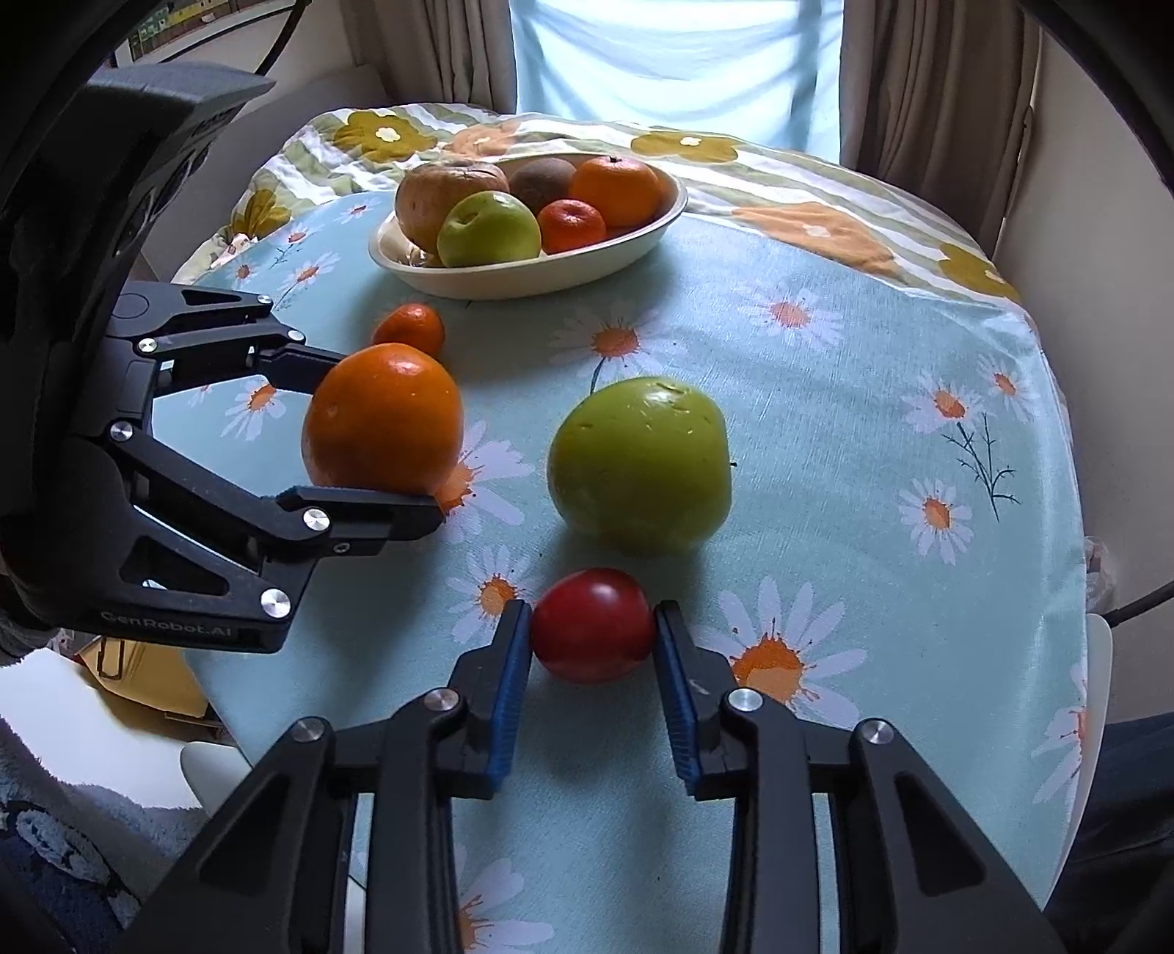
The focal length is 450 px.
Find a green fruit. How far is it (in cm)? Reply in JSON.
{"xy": [637, 468], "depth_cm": 11.0}
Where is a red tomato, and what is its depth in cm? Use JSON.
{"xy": [593, 627], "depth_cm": 10.8}
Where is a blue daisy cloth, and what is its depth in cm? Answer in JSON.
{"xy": [894, 564], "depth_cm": 13.6}
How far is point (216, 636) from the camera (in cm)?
7.0
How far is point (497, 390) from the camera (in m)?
0.190
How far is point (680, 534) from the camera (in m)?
0.116
